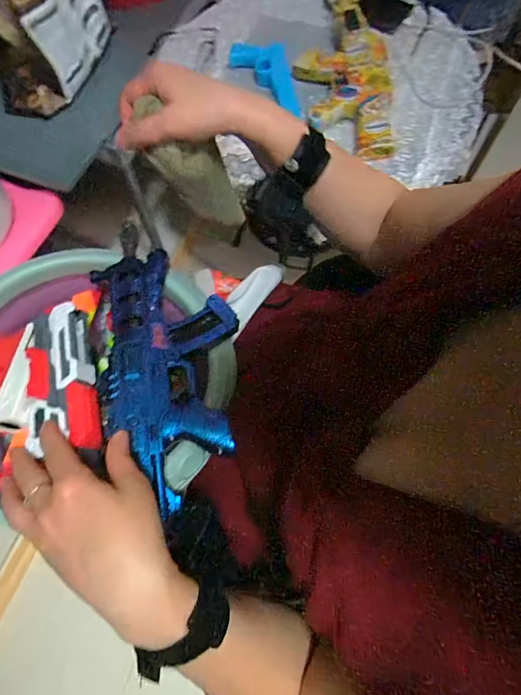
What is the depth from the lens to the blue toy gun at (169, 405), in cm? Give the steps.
Edges: (156, 248), (169, 518)
Real size parallel to the image plane: about 27.6 cm
Size in pixels = sqrt((169 - 156)^2 + (518 - 248)^2) = 270 px
Focal length: about 400 px
Distance = focal length * real size / size in pixels = 400 * 27.6 / 270 = 40.9 cm
